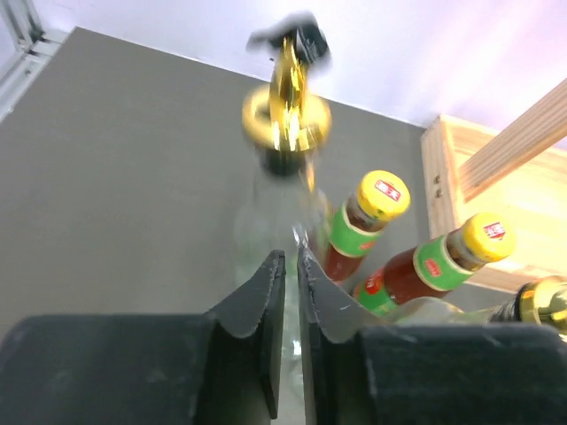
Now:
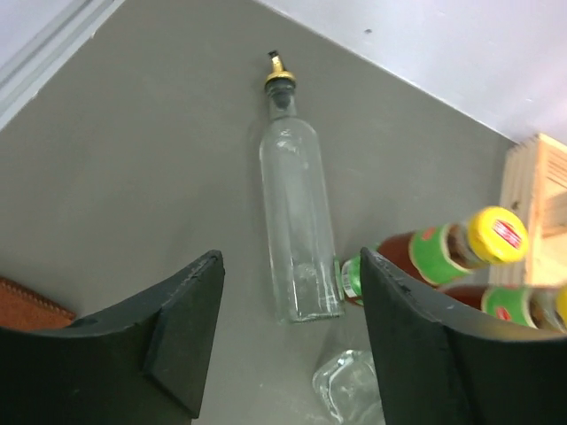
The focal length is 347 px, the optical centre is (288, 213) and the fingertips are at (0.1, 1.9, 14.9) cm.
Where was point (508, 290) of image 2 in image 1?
[431, 243]
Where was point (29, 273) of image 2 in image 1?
out of view
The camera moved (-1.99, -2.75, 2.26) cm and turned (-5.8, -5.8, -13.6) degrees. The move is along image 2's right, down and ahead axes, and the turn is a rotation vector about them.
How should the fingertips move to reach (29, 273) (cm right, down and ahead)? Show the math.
Match in image 1: out of view, so can't triangulate
Depth by eye ~ 29.0 cm
Right of the camera ~ -21.9 cm
Down from the camera ~ 5.1 cm
Offset = (right, down, depth) - fingertips = (-21.9, 5.1, 29.0) - (0.1, 1.9, 14.9) = (-22.0, 3.2, 14.1) cm
Is that point where the fingertips would close? no
